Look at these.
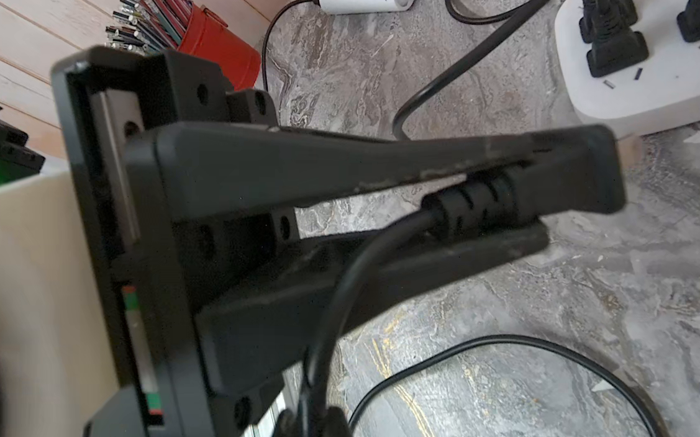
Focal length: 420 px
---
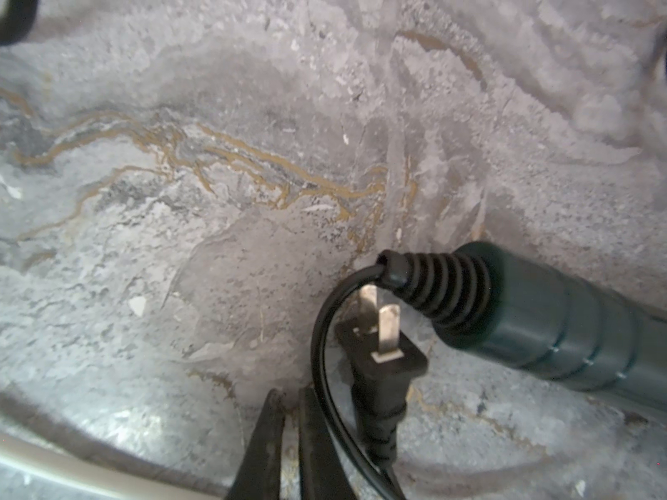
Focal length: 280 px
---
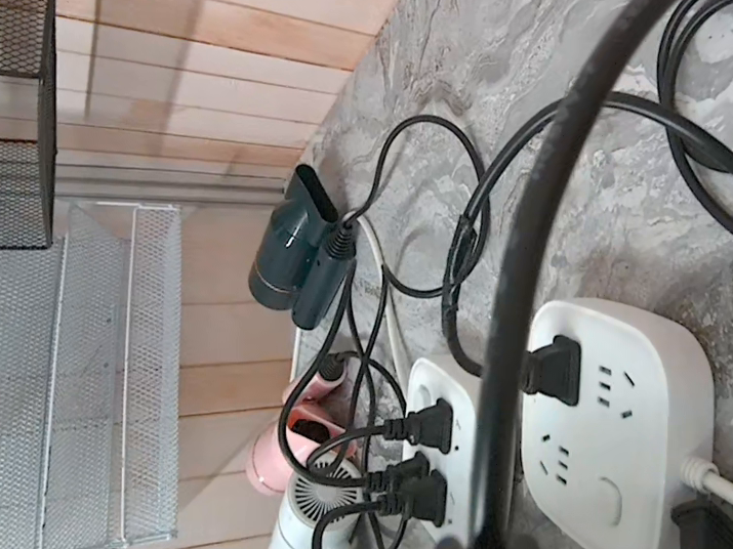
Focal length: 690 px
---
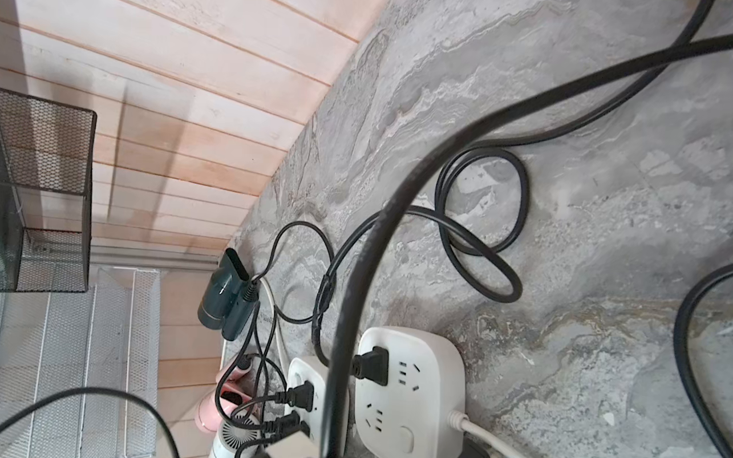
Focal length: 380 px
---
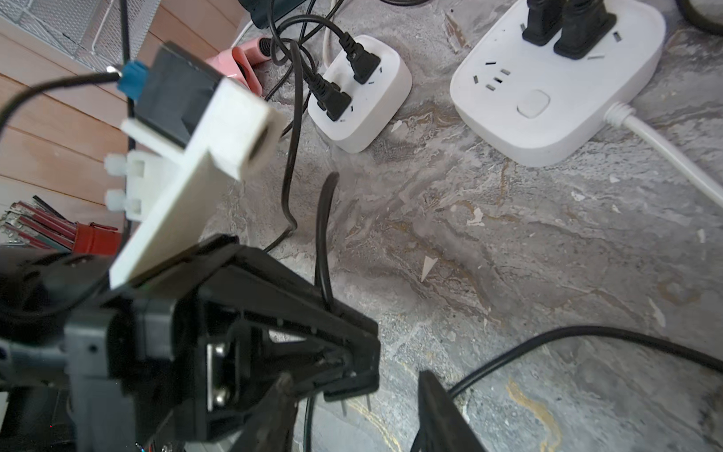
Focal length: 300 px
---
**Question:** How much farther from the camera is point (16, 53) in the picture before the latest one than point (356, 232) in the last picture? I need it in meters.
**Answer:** 0.144 metres

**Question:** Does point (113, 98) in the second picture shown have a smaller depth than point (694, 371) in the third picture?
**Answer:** yep

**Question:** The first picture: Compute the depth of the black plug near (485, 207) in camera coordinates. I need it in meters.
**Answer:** 0.105 metres

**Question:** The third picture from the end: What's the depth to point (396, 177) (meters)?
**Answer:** 0.589 metres

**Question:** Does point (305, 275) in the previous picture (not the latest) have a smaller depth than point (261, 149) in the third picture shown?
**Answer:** yep

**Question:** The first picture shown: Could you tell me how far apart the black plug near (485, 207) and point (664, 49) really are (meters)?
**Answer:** 0.203 metres

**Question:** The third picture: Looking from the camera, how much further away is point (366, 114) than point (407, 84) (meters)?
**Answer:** 0.087 metres

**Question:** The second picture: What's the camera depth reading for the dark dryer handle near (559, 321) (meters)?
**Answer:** 0.093 metres

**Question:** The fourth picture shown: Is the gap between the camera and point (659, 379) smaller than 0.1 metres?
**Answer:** nope

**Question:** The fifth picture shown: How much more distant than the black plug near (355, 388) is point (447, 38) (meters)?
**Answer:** 0.140 metres

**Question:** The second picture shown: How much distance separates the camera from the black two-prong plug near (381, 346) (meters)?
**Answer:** 0.092 metres

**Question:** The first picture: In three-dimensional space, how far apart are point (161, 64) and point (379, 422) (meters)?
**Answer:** 0.288 metres

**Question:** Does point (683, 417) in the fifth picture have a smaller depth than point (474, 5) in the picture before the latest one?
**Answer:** yep

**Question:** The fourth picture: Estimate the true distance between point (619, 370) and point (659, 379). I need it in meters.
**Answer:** 0.016 metres

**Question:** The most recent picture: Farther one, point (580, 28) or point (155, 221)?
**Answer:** point (580, 28)

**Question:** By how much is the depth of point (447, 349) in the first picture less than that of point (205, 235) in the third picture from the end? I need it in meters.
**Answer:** 0.681 metres

